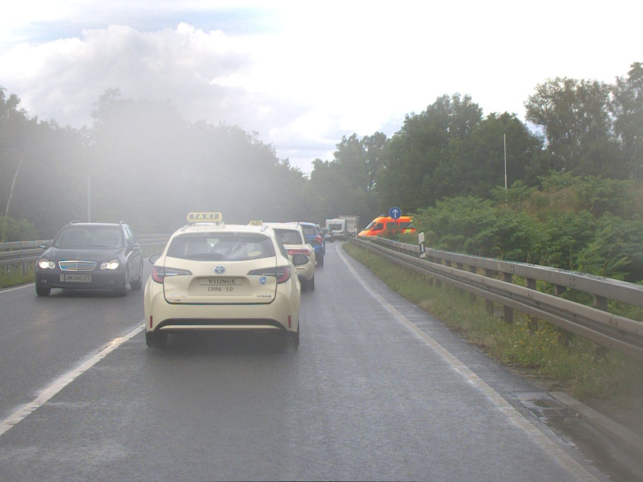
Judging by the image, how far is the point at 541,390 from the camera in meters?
12.7

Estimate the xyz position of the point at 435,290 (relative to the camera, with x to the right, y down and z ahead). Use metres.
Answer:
(2.18, 0.94, 26.35)

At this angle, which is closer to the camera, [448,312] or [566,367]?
[566,367]

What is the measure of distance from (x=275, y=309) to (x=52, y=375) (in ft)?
8.31

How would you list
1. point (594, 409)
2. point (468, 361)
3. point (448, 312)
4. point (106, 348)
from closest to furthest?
point (594, 409), point (468, 361), point (106, 348), point (448, 312)

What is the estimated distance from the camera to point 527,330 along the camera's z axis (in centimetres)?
1806

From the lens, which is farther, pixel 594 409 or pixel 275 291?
pixel 275 291

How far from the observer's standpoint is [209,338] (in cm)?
1490

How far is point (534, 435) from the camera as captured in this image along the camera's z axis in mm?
10041

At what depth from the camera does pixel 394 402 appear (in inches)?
458

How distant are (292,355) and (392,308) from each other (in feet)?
30.1

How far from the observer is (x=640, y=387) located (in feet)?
39.9

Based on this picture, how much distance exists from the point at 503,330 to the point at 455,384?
5.52 meters

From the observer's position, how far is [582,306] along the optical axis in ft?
44.2

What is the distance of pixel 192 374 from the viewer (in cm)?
1346

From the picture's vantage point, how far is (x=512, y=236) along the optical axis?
5448 cm

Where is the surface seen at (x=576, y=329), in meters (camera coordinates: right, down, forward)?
(2.52, 0.87, 13.67)

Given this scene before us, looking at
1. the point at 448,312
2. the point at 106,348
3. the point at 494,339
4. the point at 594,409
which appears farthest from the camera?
the point at 448,312

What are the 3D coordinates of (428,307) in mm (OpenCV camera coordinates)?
(1926, 1192, 24877)

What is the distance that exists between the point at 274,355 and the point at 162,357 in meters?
1.24

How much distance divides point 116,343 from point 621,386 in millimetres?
6768

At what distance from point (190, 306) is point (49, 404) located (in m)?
3.52
